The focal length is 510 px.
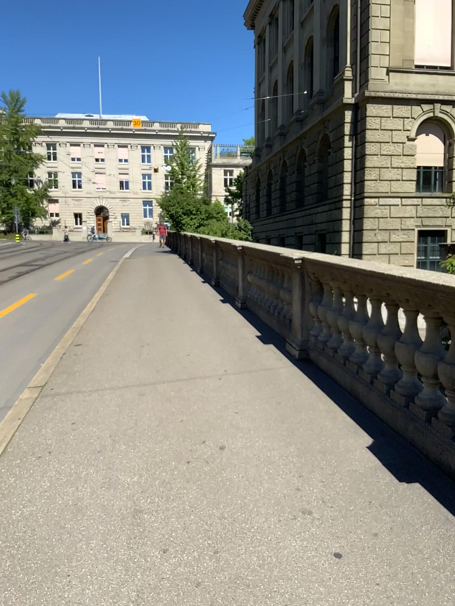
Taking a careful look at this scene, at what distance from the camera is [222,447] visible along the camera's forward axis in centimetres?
321

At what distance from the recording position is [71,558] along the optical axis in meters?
2.20

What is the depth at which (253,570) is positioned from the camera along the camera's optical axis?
2.09 metres

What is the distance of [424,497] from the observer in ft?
8.39

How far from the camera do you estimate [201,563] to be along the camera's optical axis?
2.14 metres

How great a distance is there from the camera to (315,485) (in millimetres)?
2711

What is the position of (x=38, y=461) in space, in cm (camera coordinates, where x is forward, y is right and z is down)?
(311, -116, 98)

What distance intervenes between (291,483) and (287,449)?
402 mm

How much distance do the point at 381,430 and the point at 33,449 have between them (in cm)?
226

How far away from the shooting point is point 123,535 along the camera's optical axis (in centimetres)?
235

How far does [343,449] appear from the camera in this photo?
3.10 meters

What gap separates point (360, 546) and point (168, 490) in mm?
1035

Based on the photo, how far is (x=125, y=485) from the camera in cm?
280

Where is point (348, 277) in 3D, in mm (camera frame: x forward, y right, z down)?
(3949, 928, -188)

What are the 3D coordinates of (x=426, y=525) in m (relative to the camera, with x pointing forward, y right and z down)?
(2.33, 0.91, 1.03)

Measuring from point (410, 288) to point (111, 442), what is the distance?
83.8 inches
